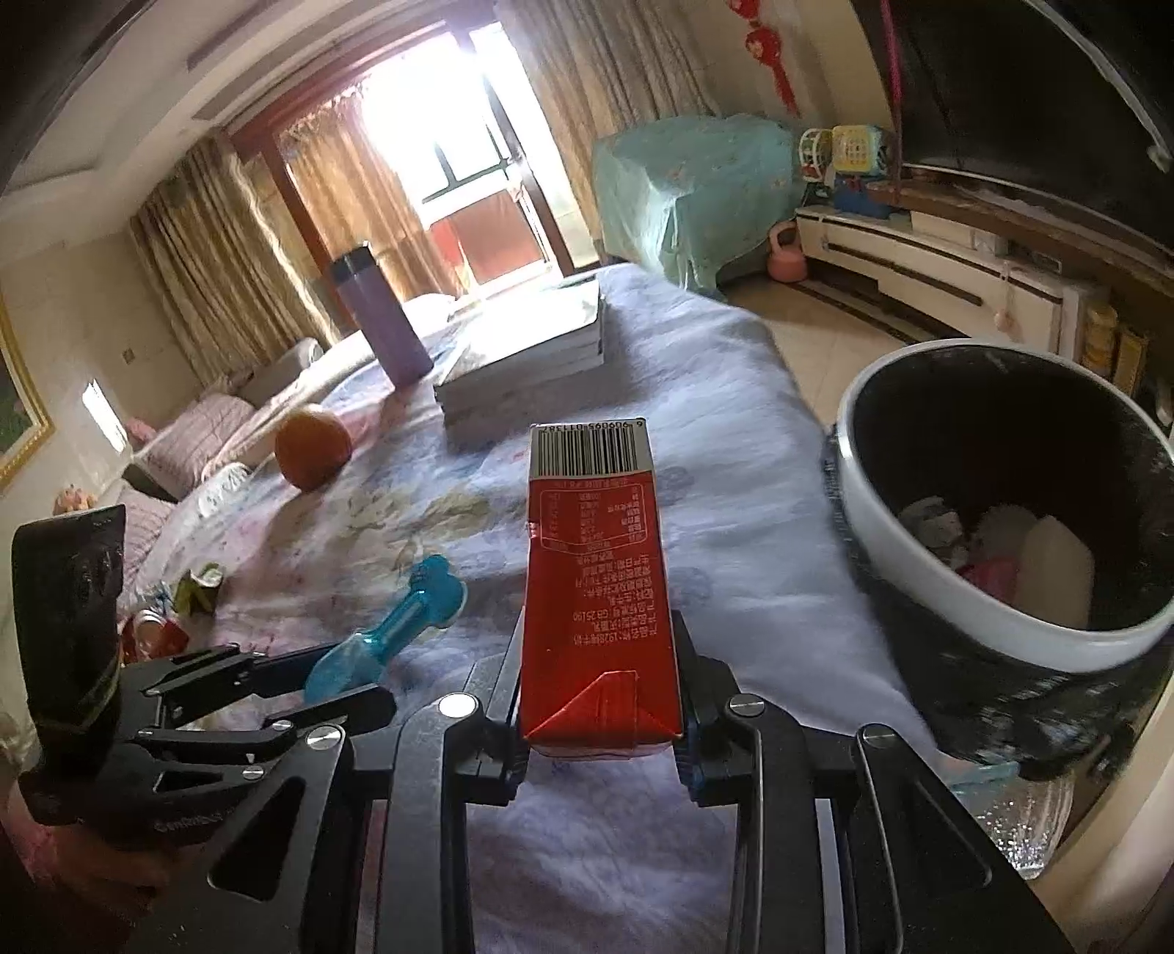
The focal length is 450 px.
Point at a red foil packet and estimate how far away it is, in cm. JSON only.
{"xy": [601, 690], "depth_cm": 8.0}
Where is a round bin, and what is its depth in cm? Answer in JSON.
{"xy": [972, 425], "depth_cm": 20.4}
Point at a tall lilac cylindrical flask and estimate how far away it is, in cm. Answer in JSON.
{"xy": [356, 276], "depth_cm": 44.2}
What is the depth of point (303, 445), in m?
0.402
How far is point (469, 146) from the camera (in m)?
2.789
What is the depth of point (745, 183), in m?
1.356
